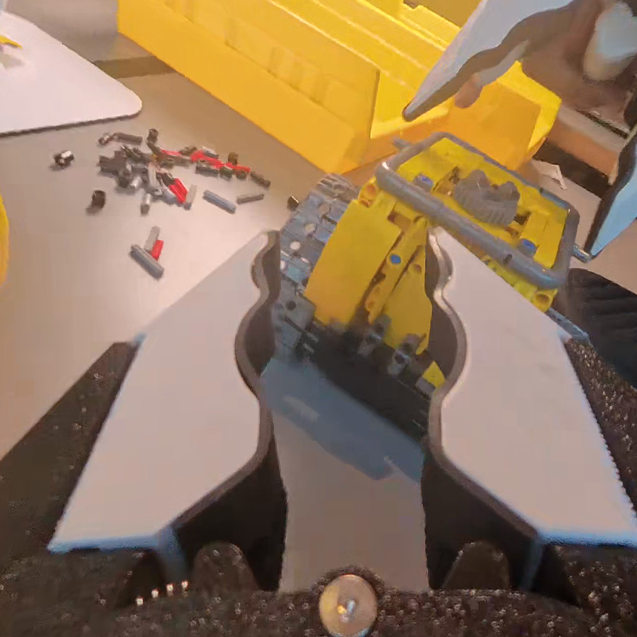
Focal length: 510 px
The surface at column 506, row 369 appears at a camera distance of 0.086 meters.
Between the surface at column 583, row 355 and the surface at column 392, row 561, the one that lies farther from the camera is the surface at column 392, row 561.
As far as I can tell, the surface at column 540, row 389 is 0.082 meters from the camera.
The surface at column 424, row 54 is at a depth of 0.525 meters.
